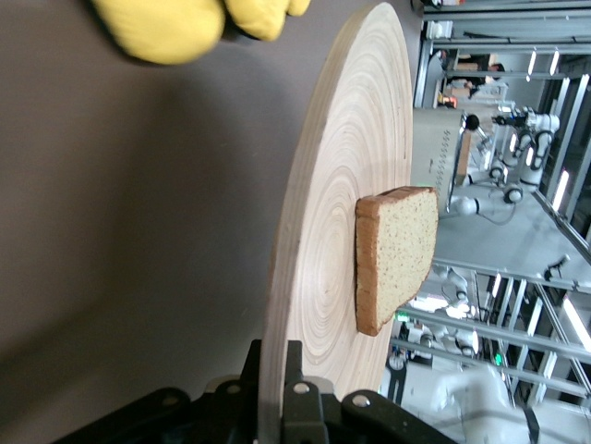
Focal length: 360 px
Looking at this photo, what's the depth of the surface at (360, 222)? (Unit: metres) Reply in plain English.
=> Depth: 0.225 m.
How much more depth does the bread @ (396, 254) have than the surface at (18, 249)? (Unit: metres) Reply in plain English.
=> Looks like 0.121 m.
i need the depth for the surface at (17, 205)
(Unit: metres) Reply in plain English.
=> Around 0.134 m.
